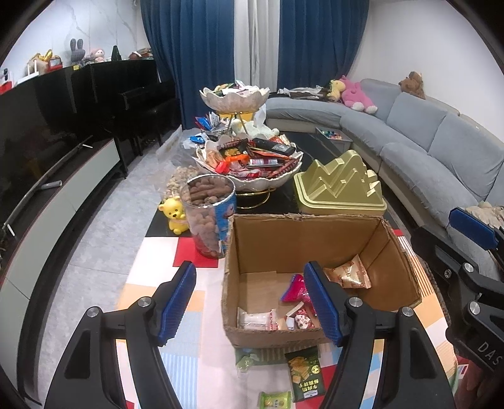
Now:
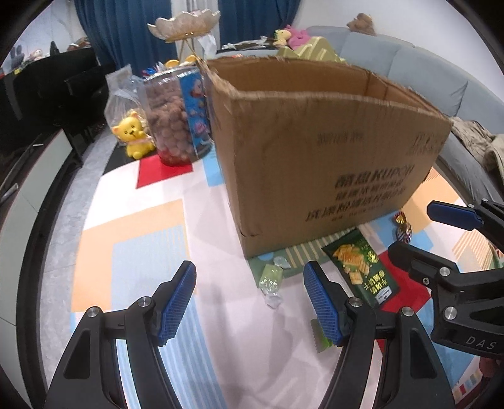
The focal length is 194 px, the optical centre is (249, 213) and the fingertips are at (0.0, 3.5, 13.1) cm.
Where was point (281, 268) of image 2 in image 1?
[252, 360]
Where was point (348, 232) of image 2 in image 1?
[309, 347]
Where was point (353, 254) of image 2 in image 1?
[302, 364]
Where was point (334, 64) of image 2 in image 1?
[345, 217]
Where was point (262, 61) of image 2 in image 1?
[278, 219]
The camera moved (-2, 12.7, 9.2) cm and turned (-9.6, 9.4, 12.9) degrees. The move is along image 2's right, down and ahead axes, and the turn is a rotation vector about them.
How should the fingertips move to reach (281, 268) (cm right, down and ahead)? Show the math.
Same point in image 1: (252, 360)
Lens distortion: too large to triangulate
Depth: about 17.3 cm
Right of the camera: about 2.9 cm
Down from the camera: about 5.1 cm
From the fingertips = (right, down, depth) - fingertips = (2.9, 5.1, 17.3) - (0.0, 3.5, 13.1) = (2.9, 1.6, 4.2) cm
Would closing now pinch that exact spot? no
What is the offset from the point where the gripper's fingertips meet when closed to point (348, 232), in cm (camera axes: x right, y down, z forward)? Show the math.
Same point in image 1: (309, 347)
Lens distortion: too large to triangulate
Depth: about 19.9 cm
Right of the camera: about 11.2 cm
Down from the camera: about 2.1 cm
From the fingertips = (right, down, depth) - fingertips = (11.2, 2.1, 19.9) - (0.0, 3.5, 13.1) = (11.2, -1.4, 6.8) cm
Would closing now pinch that exact spot? no
